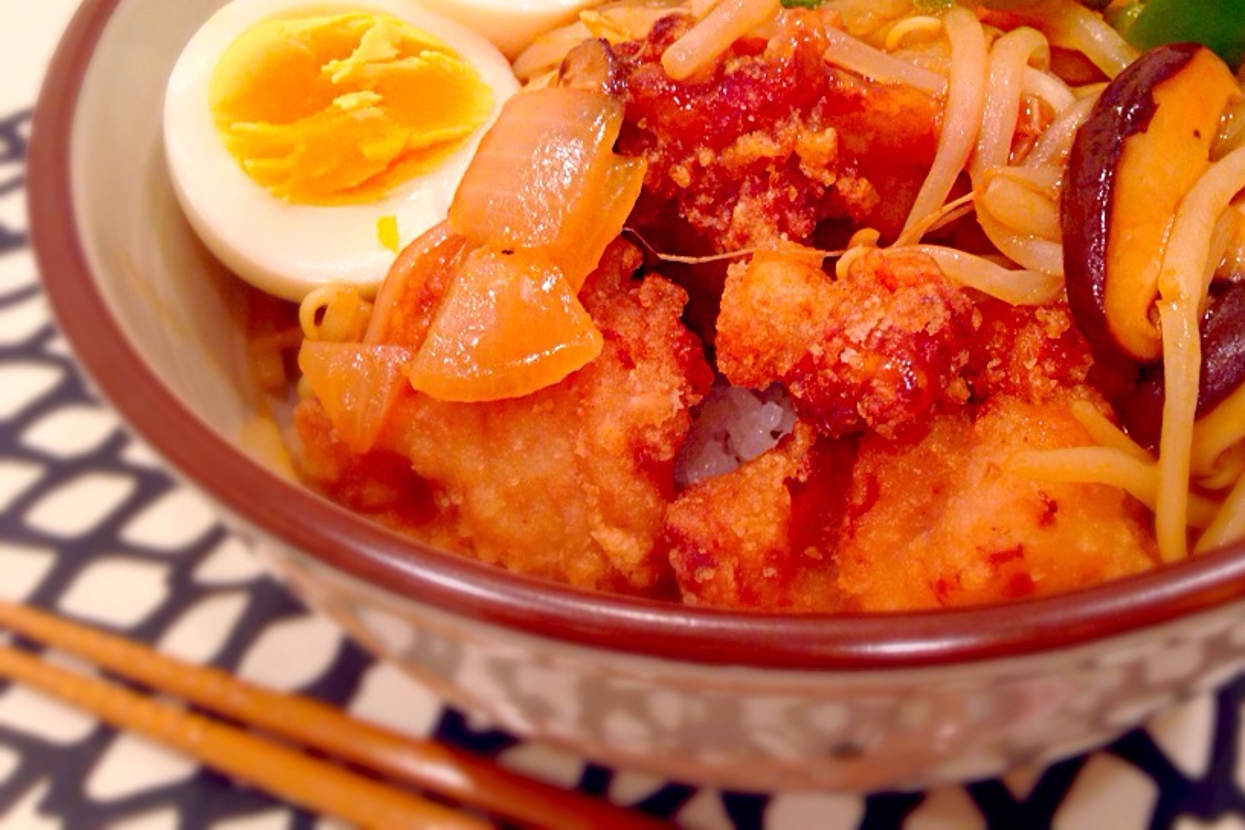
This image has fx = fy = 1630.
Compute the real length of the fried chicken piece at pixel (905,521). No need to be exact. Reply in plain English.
Around 0.05 metres long.
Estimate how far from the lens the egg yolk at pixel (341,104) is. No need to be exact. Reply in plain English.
It's roughly 0.22 metres from the lens.
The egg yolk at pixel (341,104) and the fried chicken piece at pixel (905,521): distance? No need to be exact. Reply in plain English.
Around 0.09 metres.
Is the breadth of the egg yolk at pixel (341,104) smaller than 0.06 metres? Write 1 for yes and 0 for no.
1
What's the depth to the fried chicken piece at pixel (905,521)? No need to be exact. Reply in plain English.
About 0.19 metres.
